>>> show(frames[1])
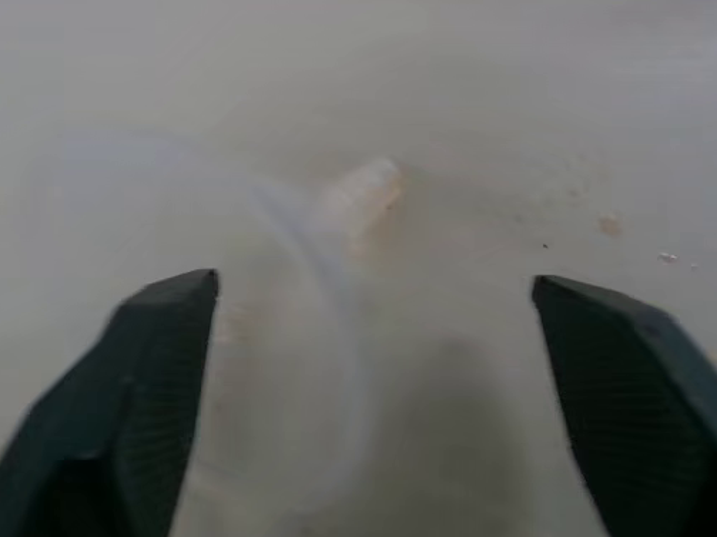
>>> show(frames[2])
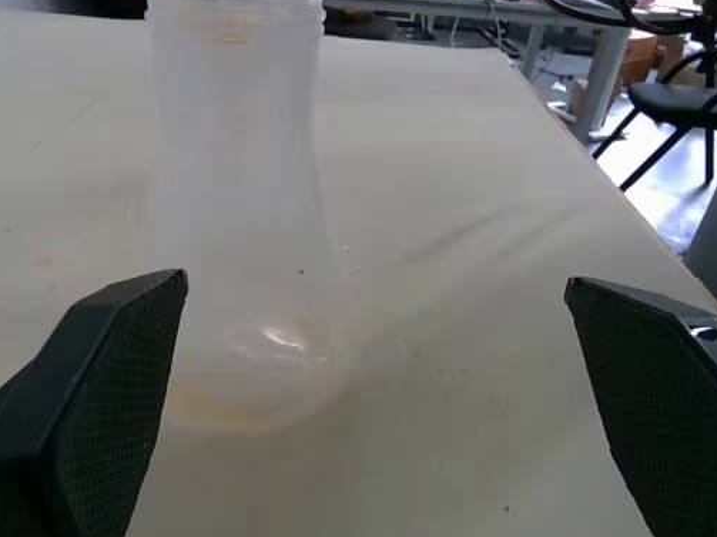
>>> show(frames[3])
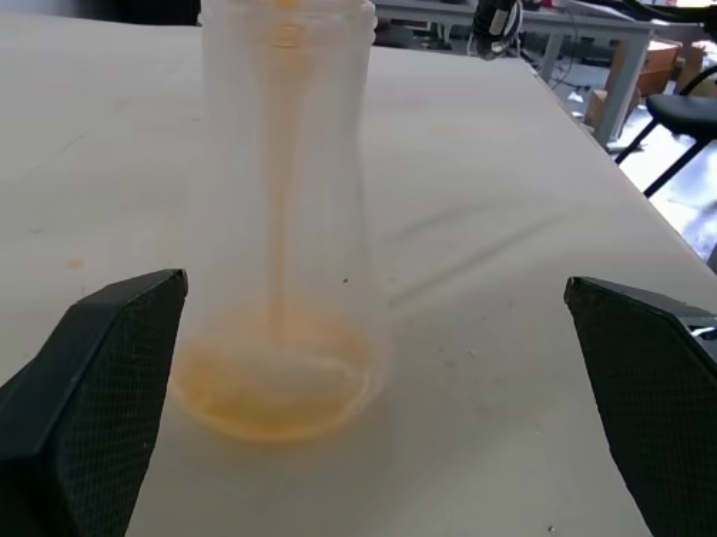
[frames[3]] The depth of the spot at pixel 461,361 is 0.23 m.
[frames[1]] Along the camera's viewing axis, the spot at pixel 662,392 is 0.07 m out.
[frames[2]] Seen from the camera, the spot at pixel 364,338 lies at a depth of 0.23 m.
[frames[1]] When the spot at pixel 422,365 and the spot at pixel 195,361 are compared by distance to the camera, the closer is the spot at pixel 195,361.
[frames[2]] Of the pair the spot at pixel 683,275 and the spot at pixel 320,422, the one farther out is the spot at pixel 683,275.
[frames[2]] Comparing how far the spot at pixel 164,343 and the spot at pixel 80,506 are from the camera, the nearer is the spot at pixel 80,506.
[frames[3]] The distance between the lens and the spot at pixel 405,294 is 0.26 m.
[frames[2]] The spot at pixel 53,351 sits 0.07 m from the camera.
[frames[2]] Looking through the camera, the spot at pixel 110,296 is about 0.08 m away.
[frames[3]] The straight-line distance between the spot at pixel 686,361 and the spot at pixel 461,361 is 0.16 m.
